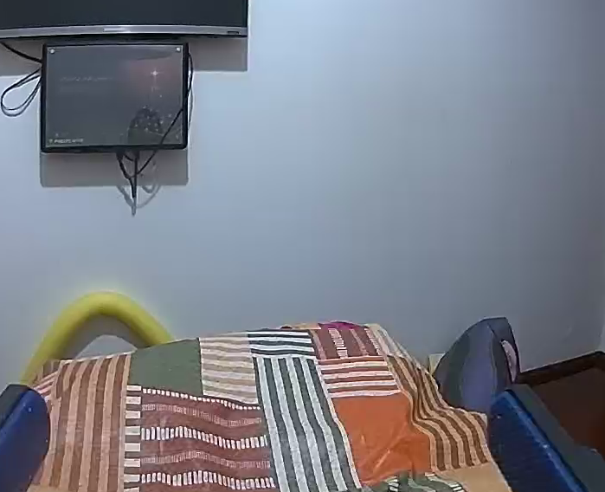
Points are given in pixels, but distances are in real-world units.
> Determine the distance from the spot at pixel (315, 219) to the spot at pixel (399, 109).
0.45 m.
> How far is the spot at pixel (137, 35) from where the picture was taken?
1.29 m.
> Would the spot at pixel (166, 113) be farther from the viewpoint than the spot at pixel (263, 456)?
Yes.
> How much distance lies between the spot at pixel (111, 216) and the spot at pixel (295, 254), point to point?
0.56 m.
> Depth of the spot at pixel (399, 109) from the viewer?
1.64 m.
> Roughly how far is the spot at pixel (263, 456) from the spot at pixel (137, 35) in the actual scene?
1.11 m.
